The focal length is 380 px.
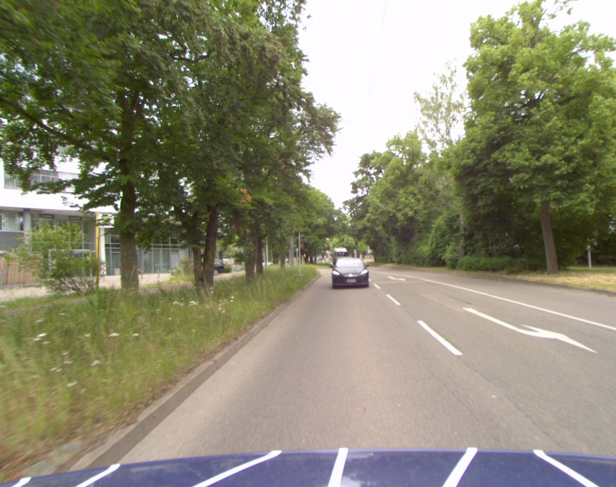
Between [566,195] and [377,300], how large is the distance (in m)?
8.88

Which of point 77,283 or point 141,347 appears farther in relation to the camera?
point 77,283

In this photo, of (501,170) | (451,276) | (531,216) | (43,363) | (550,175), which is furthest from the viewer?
(451,276)

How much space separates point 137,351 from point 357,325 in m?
5.16

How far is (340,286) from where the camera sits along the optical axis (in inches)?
701

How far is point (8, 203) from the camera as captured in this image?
3539cm

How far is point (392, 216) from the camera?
3543cm

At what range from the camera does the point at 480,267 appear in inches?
925

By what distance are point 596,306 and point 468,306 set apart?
3.56 m

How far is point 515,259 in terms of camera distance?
22241 millimetres

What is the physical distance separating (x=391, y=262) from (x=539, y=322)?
45045 mm

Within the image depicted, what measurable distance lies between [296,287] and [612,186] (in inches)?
520

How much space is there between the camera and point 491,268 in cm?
2191

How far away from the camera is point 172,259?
5035 cm

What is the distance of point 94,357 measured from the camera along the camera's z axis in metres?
5.05

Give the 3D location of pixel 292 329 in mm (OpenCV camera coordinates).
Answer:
(-314, 2047, 8996)

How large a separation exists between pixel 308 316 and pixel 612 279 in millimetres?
13291

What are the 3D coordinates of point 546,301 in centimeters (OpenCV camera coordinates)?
(778, 188, 1154)

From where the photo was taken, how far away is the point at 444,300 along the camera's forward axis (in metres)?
13.2

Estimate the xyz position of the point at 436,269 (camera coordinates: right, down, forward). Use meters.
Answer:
(11.23, 2.28, 31.79)

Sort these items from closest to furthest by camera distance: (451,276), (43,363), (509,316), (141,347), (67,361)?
(43,363), (67,361), (141,347), (509,316), (451,276)

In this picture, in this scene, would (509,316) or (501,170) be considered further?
(501,170)
